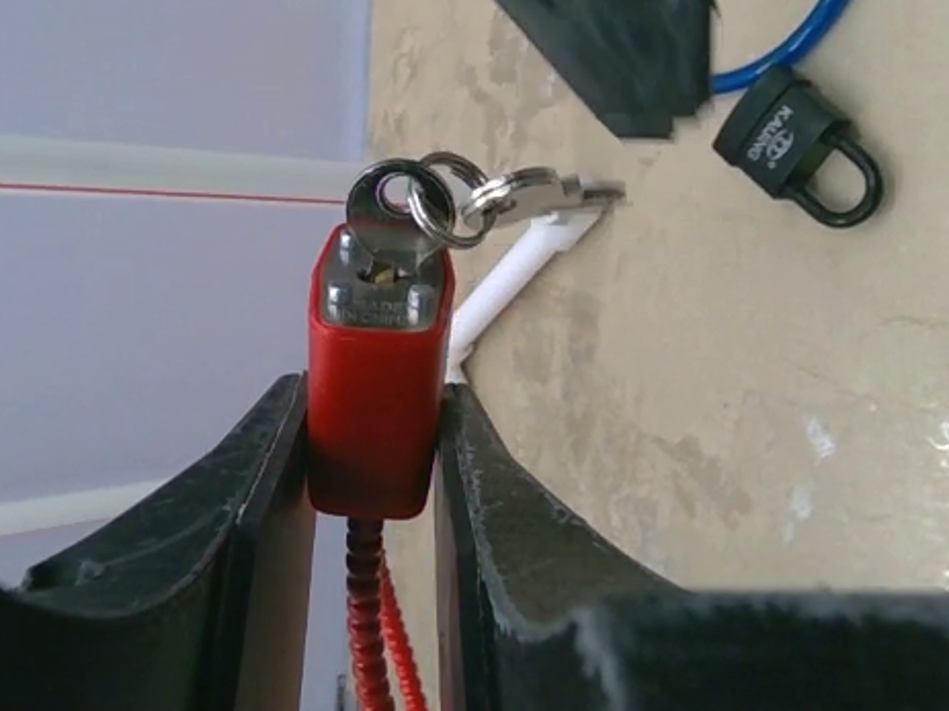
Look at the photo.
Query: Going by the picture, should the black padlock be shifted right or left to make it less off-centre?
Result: Left.
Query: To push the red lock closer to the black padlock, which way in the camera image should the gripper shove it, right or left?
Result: Right.
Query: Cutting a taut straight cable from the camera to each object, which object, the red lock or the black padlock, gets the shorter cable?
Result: The red lock.
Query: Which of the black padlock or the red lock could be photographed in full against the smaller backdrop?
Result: The red lock.
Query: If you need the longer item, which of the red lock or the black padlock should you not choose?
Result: The red lock.
